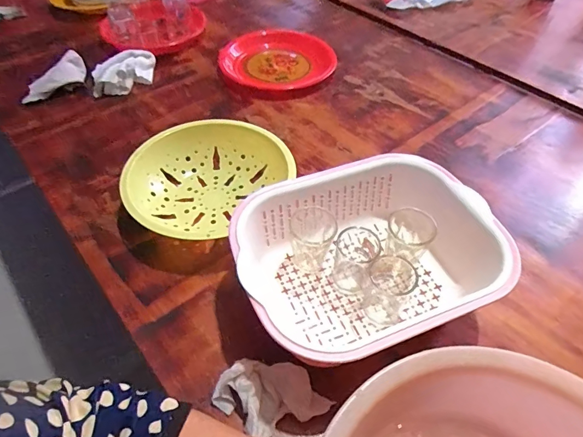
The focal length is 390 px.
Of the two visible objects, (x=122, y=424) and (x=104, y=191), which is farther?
(x=104, y=191)

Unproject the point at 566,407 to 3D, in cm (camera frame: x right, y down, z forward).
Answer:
(25.3, 17.4, 36.7)

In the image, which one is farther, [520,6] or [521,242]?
[520,6]

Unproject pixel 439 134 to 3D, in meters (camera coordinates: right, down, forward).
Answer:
(0.286, -0.163, 0.762)

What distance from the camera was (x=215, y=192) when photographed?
2.137ft

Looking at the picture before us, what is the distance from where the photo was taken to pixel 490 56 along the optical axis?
93.1cm

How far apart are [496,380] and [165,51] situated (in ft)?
3.011

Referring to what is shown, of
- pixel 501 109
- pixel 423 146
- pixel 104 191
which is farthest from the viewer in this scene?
pixel 501 109

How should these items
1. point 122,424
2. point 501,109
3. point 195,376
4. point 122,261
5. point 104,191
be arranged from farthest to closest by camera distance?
point 501,109 > point 104,191 > point 122,261 > point 195,376 > point 122,424

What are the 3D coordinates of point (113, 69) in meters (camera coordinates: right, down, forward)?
(-0.382, -0.320, 0.836)

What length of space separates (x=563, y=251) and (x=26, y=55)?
3.638ft

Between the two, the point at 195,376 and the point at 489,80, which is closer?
the point at 195,376

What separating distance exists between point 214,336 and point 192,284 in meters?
0.083

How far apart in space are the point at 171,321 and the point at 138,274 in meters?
0.095

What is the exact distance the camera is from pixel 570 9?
4.231 feet

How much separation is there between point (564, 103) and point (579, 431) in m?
0.705

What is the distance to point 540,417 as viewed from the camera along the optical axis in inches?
15.00

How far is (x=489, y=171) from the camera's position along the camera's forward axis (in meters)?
0.691

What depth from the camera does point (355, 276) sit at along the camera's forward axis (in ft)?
1.739

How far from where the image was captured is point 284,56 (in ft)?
3.112

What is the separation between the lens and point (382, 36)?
0.998 m

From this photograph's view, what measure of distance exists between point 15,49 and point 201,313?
2.676 feet

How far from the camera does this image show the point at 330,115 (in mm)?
783
